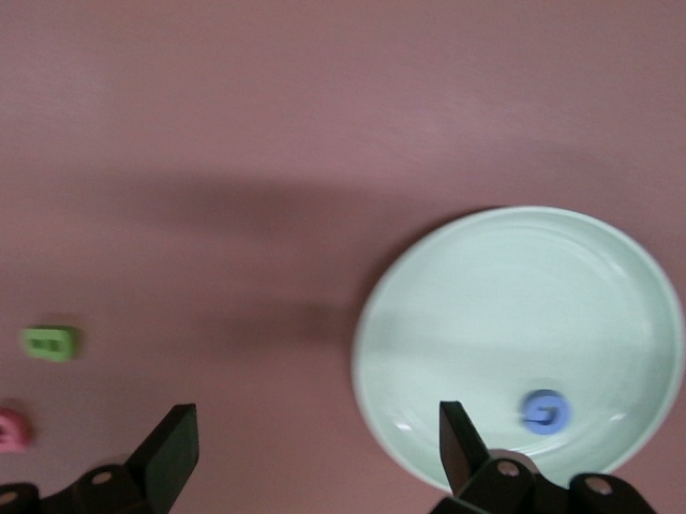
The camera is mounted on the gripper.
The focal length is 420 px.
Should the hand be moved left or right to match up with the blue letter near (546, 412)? right
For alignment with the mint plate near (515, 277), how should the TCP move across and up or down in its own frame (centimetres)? right by 12.0 cm, then up by 3.6 cm
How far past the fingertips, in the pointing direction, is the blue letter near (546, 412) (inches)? 4.1 in
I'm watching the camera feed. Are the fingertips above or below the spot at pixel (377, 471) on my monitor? above
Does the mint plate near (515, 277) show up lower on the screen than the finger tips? no
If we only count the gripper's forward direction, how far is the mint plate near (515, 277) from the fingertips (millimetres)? 104 mm
